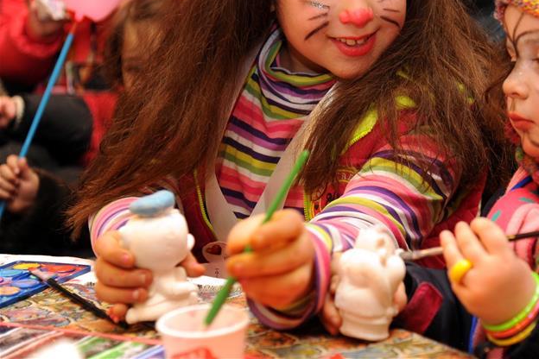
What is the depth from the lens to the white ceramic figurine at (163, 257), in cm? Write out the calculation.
Edges: (145, 195), (156, 320)
True size across the line of sight: about 11.4 cm
Apparent size = sqrt((156 - 145)^2 + (320 - 195)^2) = 125 px
Focal length: about 2720 px
Distance from the camera = focal length * true size / apparent size = 2720 * 11.4 / 125 = 248.1 cm
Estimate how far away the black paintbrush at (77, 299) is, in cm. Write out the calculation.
Edges: (30, 269), (115, 322)
True size across the line of sight: about 9.3 cm
Apparent size = sqrt((115 - 30)^2 + (322 - 269)^2) = 100 px
Distance from the camera = focal length * true size / apparent size = 2720 * 9.3 / 100 = 253.0 cm
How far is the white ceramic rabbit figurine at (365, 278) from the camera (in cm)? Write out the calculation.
Edges: (377, 228), (357, 339)
True size across the line of sight: about 10.0 cm
Apparent size = sqrt((377 - 357)^2 + (339 - 228)^2) = 113 px
Distance from the camera = focal length * true size / apparent size = 2720 * 10.0 / 113 = 240.7 cm
